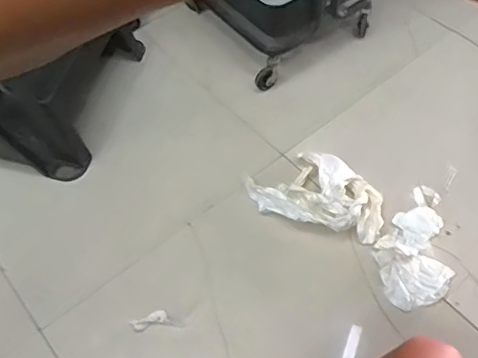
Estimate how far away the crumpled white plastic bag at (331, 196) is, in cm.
107.1
